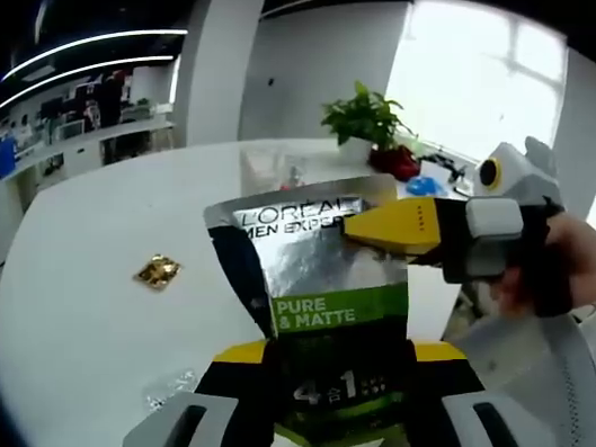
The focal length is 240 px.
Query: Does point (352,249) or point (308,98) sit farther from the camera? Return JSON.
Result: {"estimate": "point (308,98)"}
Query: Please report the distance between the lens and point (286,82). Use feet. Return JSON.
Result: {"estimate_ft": 9.0}
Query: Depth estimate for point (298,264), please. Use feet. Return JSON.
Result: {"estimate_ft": 0.4}
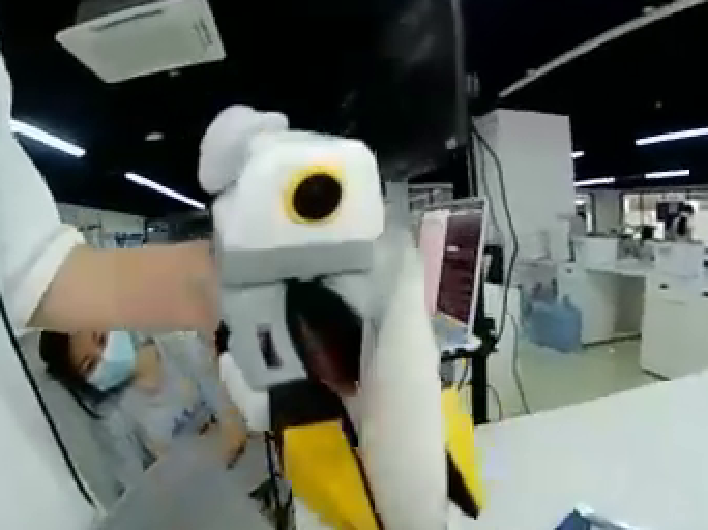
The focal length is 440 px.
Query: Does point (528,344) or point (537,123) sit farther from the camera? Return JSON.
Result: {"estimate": "point (537,123)"}
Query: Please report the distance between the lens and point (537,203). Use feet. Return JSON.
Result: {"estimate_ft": 14.9}
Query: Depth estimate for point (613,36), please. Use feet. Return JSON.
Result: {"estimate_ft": 8.7}
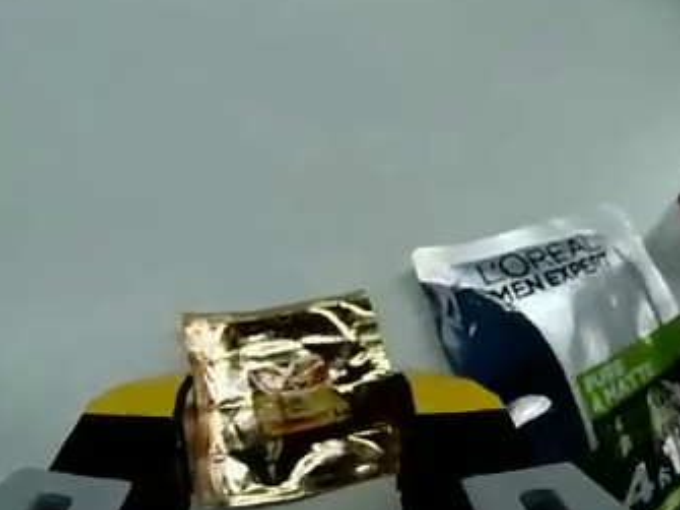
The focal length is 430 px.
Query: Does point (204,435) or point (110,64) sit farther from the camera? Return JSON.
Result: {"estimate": "point (110,64)"}
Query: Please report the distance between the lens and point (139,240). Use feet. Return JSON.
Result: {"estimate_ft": 0.5}
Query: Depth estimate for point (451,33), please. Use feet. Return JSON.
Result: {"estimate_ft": 0.8}
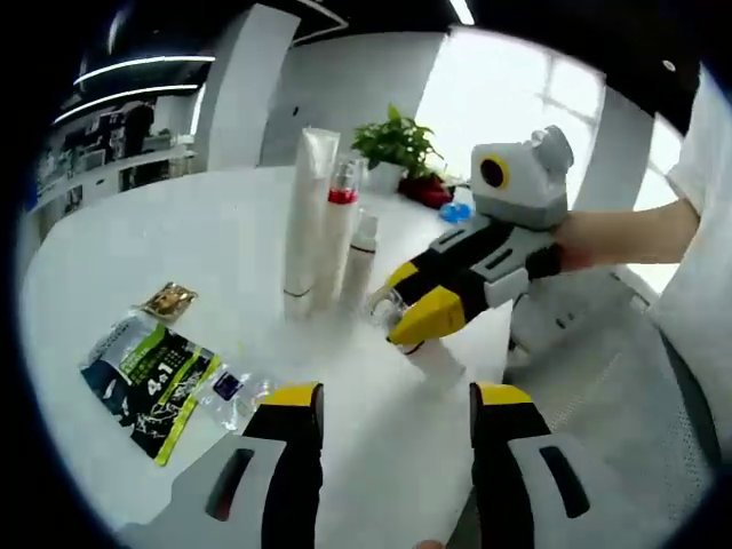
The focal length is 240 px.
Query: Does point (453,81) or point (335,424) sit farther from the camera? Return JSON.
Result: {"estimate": "point (453,81)"}
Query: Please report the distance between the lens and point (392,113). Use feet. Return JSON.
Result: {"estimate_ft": 2.8}
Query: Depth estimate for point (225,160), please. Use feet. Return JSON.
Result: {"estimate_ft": 6.3}
